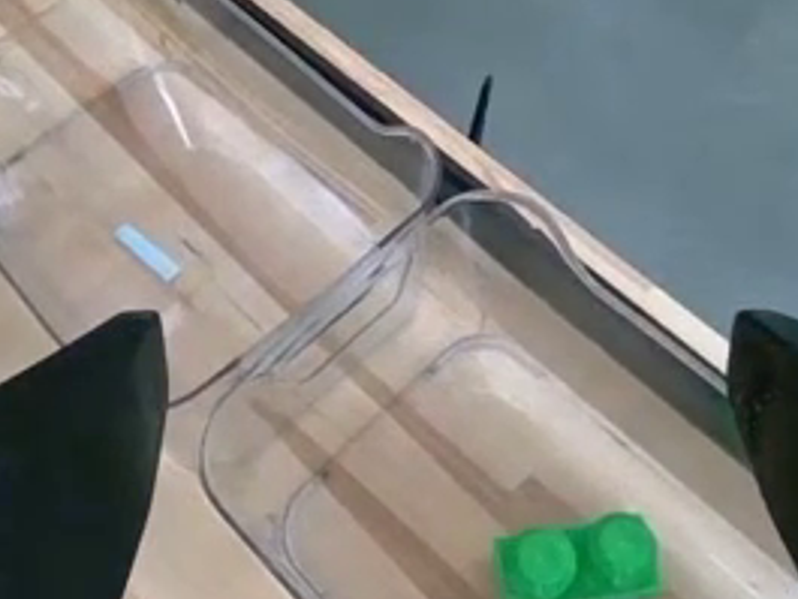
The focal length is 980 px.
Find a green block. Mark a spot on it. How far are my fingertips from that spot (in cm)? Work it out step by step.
Where the fingertips would meet: at (462, 350), depth: about 10.9 cm
Green block: at (573, 567), depth: about 38.1 cm
Ahead = object depth - fingertip depth = 38.1 - 10.9 = 27.2 cm
Right of the fingertips: about 7.0 cm
Down from the fingertips: about 13.1 cm
Distance = sqrt(ahead^2 + right^2 + down^2) = sqrt(27.2^2 + 7.0^2 + 13.1^2) = 31.0 cm
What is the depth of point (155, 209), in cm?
53.2
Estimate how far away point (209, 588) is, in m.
0.420
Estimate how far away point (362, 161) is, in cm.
54.2
